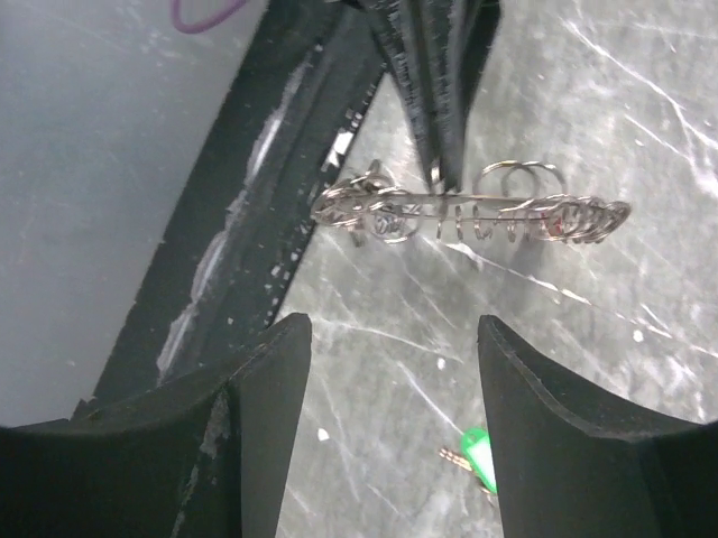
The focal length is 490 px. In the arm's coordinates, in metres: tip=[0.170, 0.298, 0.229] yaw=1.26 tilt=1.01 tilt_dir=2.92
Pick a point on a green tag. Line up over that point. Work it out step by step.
Green tag: at (475, 443)
Spot straight below the gripper: (446, 329)
Error right in the picture ≈ 0.020 m
Error up in the picture ≈ -0.082 m
Picture right, in the arm's axes = (cos(yaw), sin(yaw)) = (cos(1.26), sin(1.26)) = (0.306, 0.952)
Picture up, in the arm's axes = (-sin(yaw), cos(yaw)) = (-0.952, 0.306)
Move = error right × picture right + error up × picture up = 0.020 × (0.306, 0.952) + (-0.082) × (-0.952, 0.306) = (0.084, -0.006) m
Target = tip + move = (0.170, 0.298) + (0.084, -0.006) = (0.254, 0.292) m
Distance to move = √(0.084² + (-0.006)²) = 0.084 m
Lined up already (within 0.02 m)? 0.084 ≥ 0.02, so no
